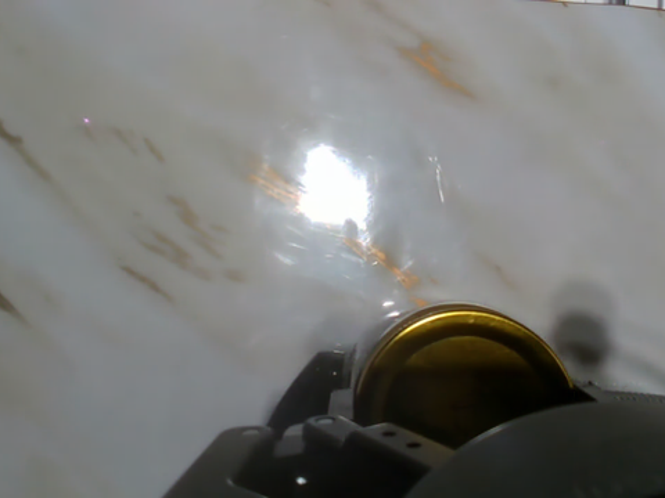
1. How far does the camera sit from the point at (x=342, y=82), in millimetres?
Somewhere near 306 mm.
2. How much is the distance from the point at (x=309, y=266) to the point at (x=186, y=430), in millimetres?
Around 98 mm.
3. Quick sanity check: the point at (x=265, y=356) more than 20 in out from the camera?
no
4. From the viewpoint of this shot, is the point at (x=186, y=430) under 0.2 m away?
no
